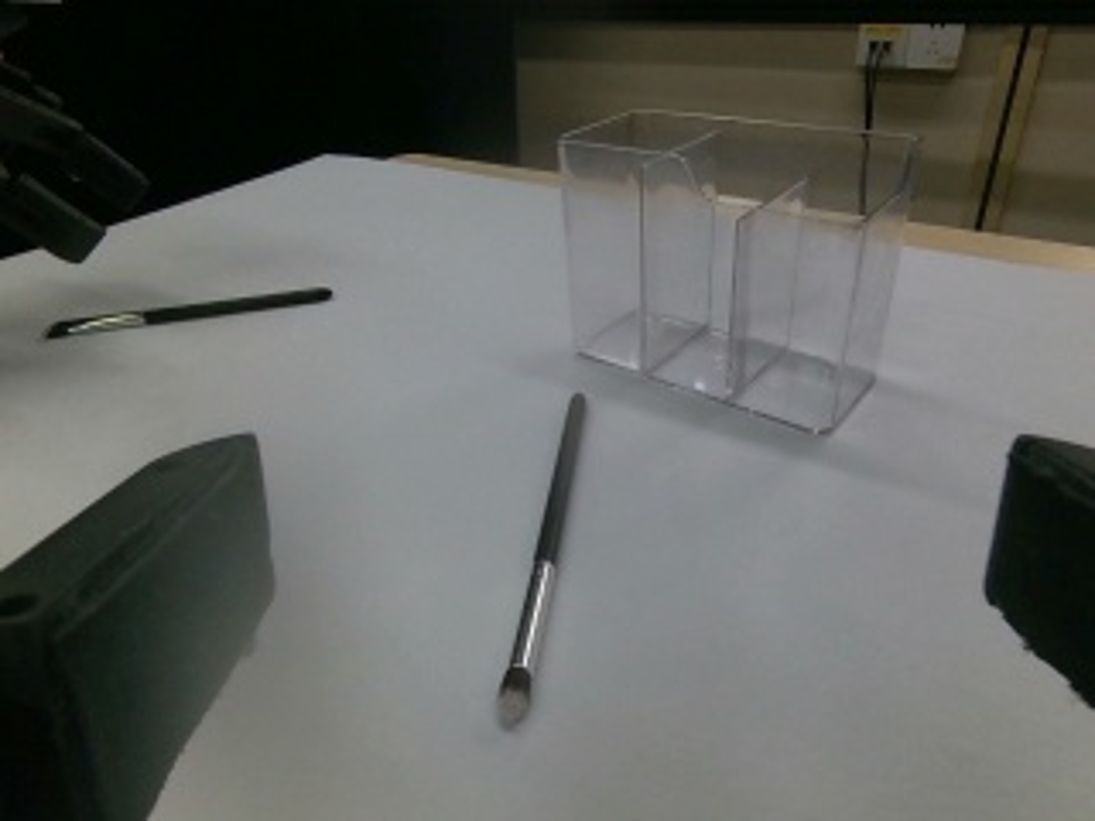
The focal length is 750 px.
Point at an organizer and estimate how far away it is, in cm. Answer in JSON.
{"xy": [733, 213], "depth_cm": 26.5}
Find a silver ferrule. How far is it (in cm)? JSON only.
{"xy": [542, 576], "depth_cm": 22.9}
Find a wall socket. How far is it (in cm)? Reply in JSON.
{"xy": [925, 46], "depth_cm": 128.9}
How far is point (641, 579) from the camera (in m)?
0.23
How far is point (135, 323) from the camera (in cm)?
41.2
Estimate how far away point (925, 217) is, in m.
1.44
